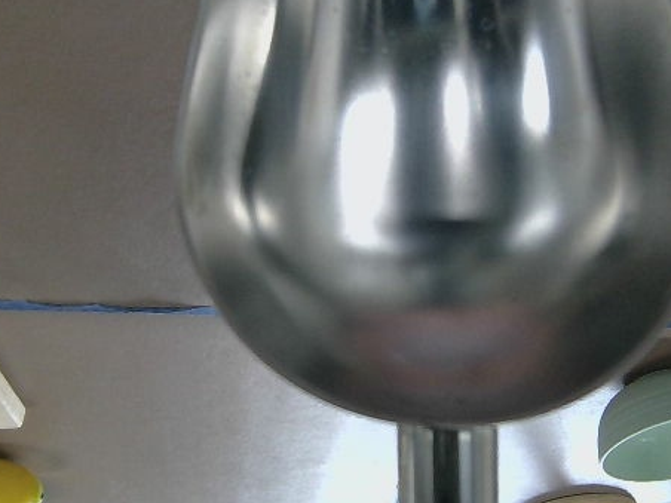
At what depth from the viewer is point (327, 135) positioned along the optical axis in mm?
132

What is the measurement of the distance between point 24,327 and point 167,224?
5.65 inches

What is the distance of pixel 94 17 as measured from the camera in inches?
11.42

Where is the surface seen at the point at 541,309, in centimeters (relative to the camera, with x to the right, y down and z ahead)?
(3.9, 1.1, 12.9)

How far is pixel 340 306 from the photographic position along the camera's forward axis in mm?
128

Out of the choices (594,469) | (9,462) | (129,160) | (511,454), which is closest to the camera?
(129,160)

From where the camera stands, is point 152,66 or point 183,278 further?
point 183,278

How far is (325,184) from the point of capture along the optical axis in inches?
5.15

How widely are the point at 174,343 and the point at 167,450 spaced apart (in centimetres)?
17.5

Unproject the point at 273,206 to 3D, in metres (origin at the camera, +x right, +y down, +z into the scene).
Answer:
(-0.012, -0.009, 0.134)

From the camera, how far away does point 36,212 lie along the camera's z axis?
0.38 meters

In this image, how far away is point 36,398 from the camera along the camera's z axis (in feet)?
1.75

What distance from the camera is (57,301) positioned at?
0.44 m

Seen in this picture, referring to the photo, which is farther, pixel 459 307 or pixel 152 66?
pixel 152 66

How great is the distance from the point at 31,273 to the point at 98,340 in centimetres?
7.7

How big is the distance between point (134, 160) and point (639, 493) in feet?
2.29

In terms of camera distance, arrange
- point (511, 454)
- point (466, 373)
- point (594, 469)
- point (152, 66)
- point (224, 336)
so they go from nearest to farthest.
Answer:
point (466, 373) → point (152, 66) → point (224, 336) → point (511, 454) → point (594, 469)

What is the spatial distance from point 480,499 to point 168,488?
0.63 metres

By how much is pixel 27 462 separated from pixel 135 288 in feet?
0.93

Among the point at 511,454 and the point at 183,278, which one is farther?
the point at 511,454

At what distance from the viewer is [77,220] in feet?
1.26

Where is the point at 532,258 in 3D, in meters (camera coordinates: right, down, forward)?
(0.038, 0.001, 0.130)

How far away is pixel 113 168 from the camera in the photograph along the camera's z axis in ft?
1.17
